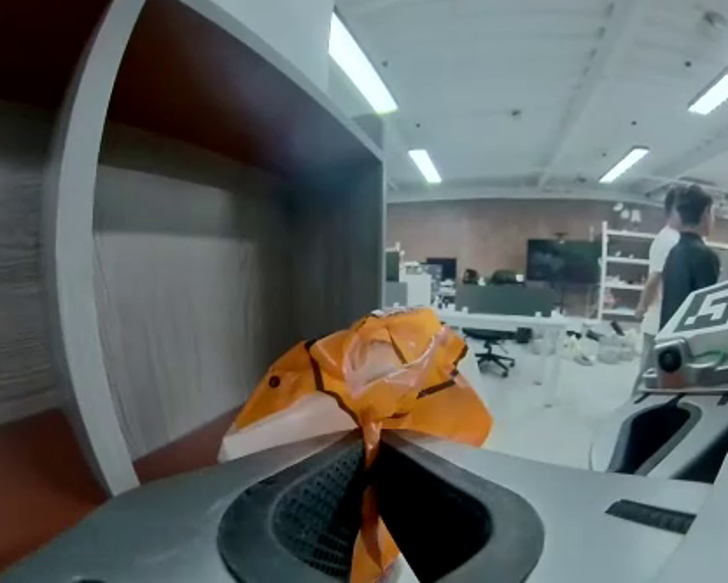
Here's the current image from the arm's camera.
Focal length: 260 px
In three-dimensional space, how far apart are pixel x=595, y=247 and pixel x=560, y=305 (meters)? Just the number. 1.13
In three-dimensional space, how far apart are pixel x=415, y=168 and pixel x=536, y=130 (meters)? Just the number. 1.89
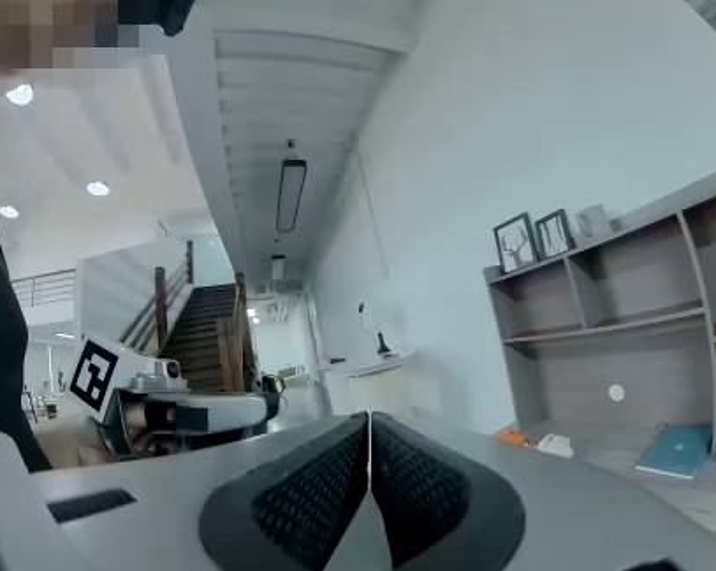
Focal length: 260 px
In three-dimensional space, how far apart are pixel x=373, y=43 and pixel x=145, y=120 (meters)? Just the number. 2.60
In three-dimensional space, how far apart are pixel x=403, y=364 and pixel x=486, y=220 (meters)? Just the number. 0.78
